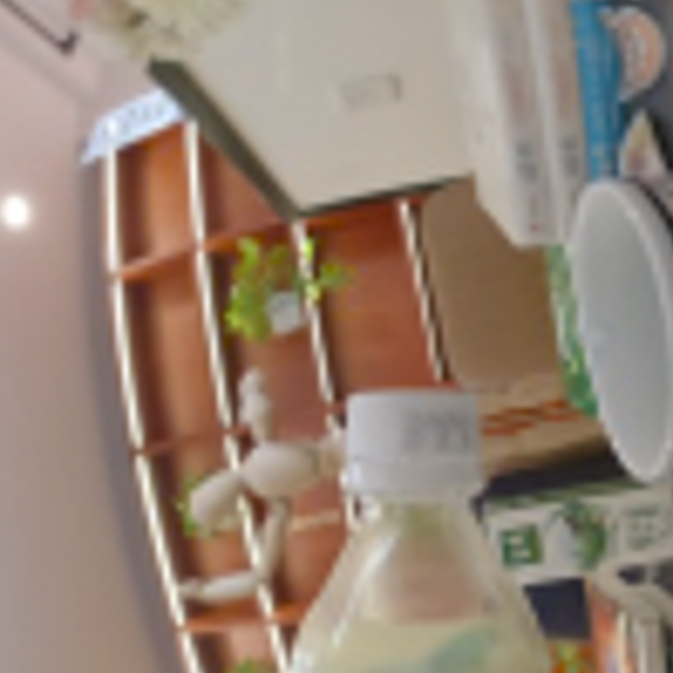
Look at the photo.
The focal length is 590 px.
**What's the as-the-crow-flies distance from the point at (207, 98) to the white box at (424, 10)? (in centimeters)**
Taking depth into account, the point at (207, 98) and the white box at (424, 10) are 33.7 cm apart.

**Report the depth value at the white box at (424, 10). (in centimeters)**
The distance between the lens and the white box at (424, 10) is 69.4 cm.

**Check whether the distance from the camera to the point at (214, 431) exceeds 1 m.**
Yes.

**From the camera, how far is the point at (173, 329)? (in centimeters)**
The camera sees the point at (173, 329) at a depth of 261.5 cm.

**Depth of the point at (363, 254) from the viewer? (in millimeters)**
In camera coordinates, the point at (363, 254) has a depth of 2422 mm.

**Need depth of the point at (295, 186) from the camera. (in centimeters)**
The camera is separated from the point at (295, 186) by 122.1 cm.

